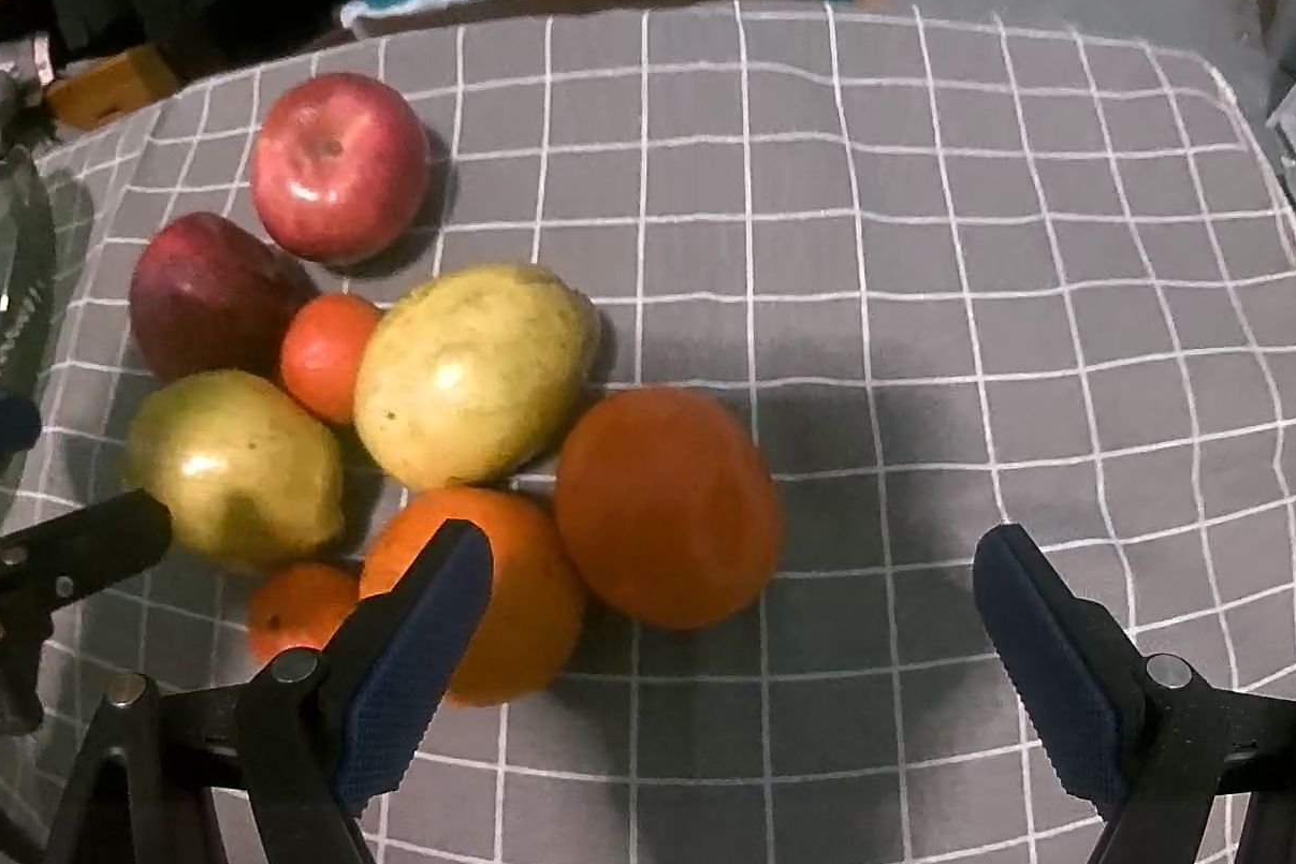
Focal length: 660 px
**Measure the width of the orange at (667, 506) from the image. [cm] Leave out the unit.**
5.4

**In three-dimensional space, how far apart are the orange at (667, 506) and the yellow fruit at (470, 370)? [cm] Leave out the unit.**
6.3

